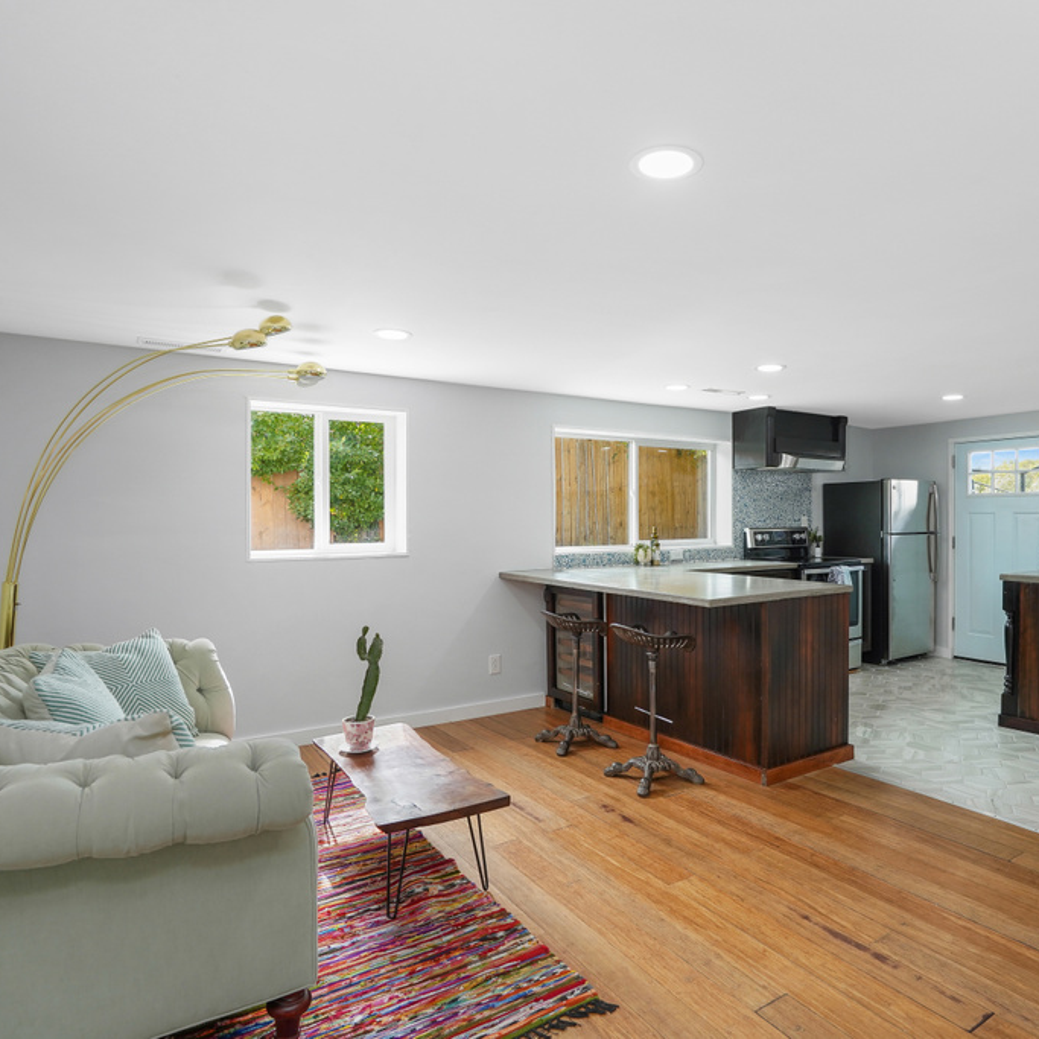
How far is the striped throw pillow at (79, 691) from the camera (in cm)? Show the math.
Edge pixels: (56, 650), (108, 724)
Physical size ≈ 28.0 cm
Size in pixels = √((108 - 56)² + (724 - 650)²) = 90 px
Focal length ≈ 740 px
Distance from the camera = focal length × physical size / size in pixels = 740 × 28.0 / 90 = 230.2 cm
